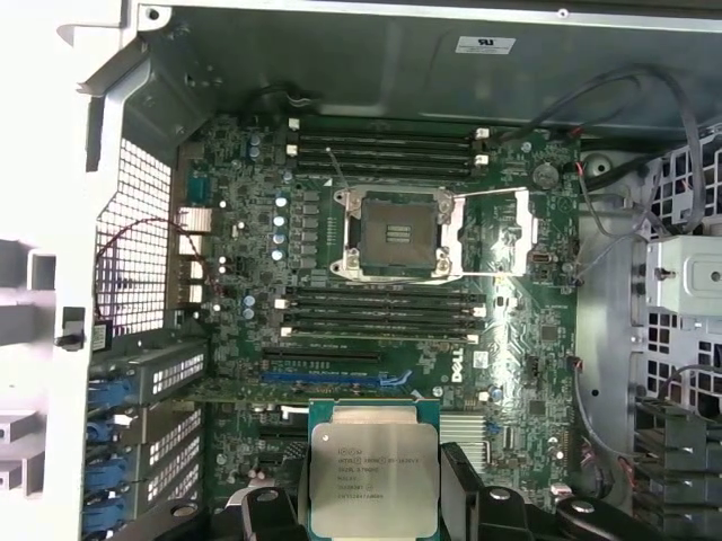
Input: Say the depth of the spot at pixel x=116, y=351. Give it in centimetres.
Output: approx. 24 cm
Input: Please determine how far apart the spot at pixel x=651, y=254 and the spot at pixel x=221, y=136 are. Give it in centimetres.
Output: approx. 32 cm
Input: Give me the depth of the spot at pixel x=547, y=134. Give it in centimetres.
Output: approx. 35 cm
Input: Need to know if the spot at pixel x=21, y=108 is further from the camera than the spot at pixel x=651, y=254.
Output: yes
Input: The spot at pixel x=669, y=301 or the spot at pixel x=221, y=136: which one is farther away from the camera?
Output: the spot at pixel x=221, y=136
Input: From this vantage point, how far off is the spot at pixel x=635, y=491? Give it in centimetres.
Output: approx. 30 cm
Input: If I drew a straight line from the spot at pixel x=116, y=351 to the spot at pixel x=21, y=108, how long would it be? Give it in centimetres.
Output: approx. 26 cm
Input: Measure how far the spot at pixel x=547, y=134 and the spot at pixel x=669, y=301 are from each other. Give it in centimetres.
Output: approx. 16 cm
